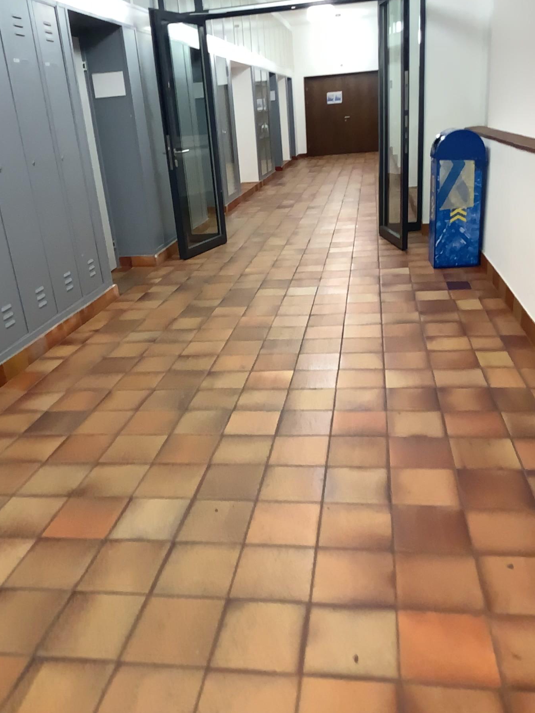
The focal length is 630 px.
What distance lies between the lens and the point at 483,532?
210 cm

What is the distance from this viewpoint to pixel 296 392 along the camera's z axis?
10.6ft

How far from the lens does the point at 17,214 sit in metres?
3.78

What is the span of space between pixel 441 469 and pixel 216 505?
886mm

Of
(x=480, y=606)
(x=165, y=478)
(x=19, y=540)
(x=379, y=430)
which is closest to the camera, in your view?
(x=480, y=606)

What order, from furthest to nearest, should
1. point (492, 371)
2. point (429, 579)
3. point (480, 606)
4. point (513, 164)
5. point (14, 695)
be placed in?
point (513, 164) > point (492, 371) > point (429, 579) > point (480, 606) > point (14, 695)

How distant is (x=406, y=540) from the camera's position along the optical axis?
6.83ft

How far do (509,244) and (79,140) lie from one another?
3237 mm

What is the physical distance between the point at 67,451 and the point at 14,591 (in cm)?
89

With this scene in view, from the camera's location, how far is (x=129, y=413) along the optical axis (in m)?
3.14

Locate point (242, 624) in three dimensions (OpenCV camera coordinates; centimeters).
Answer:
(-7, 76, 179)

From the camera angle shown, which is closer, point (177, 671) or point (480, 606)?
point (177, 671)

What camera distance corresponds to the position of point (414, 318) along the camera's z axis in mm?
4149

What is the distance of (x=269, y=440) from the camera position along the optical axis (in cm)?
278

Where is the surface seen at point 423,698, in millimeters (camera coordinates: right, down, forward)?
(377, 825, 1524)

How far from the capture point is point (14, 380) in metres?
3.63

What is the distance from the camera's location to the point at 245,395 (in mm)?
3229

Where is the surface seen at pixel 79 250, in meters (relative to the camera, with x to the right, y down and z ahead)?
(-1.42, -0.81, 4.75)

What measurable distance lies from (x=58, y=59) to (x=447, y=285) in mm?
3274

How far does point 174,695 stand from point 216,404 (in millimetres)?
1684

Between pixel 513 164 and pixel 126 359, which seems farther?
pixel 513 164

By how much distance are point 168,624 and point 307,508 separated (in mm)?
682

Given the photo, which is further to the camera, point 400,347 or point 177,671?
point 400,347
